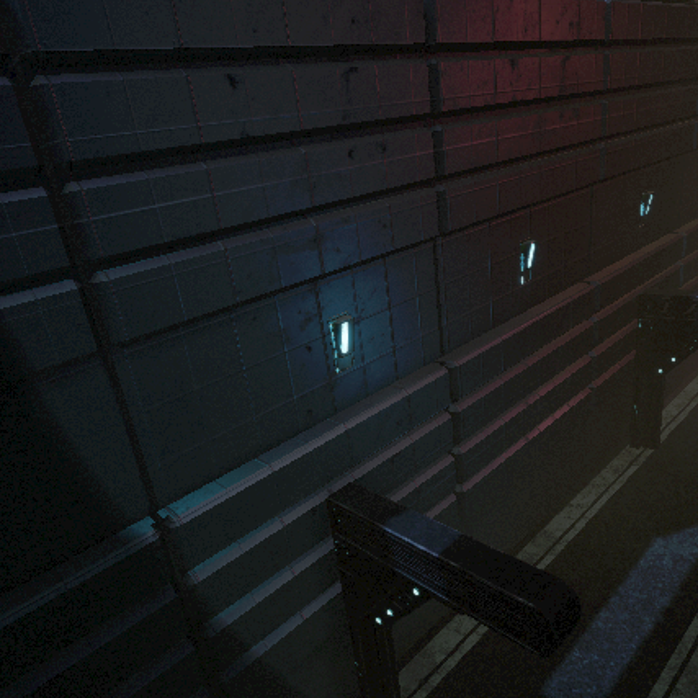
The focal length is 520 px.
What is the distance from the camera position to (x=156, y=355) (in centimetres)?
607

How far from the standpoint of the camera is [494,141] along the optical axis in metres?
9.95

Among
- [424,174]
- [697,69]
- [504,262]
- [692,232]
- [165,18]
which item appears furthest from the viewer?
[692,232]

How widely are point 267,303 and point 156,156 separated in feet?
7.63

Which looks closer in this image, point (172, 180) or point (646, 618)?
point (172, 180)

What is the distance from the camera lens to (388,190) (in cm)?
825

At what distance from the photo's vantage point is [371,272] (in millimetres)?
8509

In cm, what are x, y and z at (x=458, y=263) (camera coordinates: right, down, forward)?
(196, -154, 1011)

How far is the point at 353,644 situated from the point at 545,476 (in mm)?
7404

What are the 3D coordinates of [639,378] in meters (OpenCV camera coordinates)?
(8.47, 0.94, 16.61)

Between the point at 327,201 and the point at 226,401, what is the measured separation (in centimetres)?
308

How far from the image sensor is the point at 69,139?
16.2 ft

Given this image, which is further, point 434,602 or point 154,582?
point 434,602

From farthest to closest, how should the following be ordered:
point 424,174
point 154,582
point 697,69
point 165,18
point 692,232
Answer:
point 692,232 → point 697,69 → point 424,174 → point 154,582 → point 165,18

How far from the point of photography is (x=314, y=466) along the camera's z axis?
26.0 feet

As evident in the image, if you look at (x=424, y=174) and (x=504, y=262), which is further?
(x=504, y=262)

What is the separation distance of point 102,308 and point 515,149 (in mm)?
8281

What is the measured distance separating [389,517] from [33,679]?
191 inches

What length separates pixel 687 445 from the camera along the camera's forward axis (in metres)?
17.3

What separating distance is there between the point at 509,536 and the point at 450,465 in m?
4.14

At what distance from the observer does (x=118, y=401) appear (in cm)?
602

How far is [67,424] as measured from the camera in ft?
17.8

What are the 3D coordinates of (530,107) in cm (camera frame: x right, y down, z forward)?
(344, -466, 1100)
